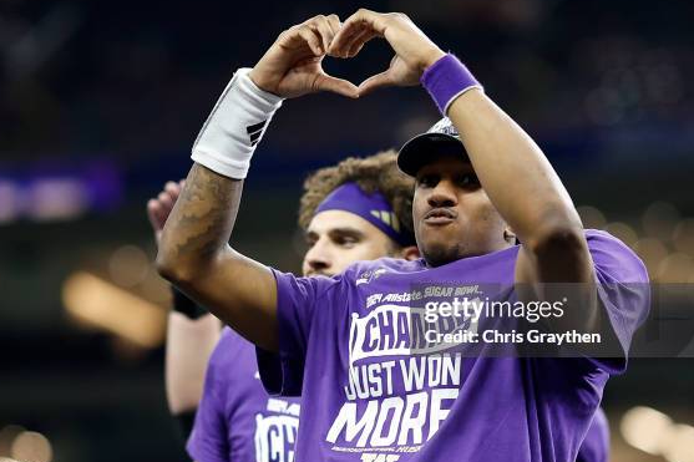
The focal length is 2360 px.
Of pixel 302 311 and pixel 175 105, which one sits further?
pixel 175 105

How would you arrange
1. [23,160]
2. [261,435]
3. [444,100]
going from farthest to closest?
[23,160], [261,435], [444,100]

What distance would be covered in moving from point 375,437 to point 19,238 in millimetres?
27312

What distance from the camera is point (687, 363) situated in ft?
109

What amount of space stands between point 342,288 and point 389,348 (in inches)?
17.8

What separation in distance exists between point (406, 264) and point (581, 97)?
24070 mm

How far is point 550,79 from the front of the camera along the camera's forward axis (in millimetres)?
29885

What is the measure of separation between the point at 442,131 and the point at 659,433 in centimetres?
3110

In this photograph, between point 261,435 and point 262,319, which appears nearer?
point 262,319

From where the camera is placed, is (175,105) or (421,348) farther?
(175,105)

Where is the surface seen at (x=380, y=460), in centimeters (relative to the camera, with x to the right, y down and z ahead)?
(7, 49, 504)

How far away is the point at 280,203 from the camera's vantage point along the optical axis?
31.0m

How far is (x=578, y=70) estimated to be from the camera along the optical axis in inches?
1215

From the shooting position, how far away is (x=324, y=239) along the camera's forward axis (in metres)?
7.49

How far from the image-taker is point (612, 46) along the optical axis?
31.2 m

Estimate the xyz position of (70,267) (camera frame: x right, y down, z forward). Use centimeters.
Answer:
(-430, 56, 3671)

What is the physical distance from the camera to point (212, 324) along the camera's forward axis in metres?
8.51

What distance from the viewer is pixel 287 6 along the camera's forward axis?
115ft

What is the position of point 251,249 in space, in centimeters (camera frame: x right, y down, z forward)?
(-142, 28, 3506)

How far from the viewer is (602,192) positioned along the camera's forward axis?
29071mm

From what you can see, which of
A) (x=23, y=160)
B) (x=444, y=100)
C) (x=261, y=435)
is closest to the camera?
(x=444, y=100)

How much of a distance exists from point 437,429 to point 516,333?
27 cm

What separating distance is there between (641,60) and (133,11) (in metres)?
8.53
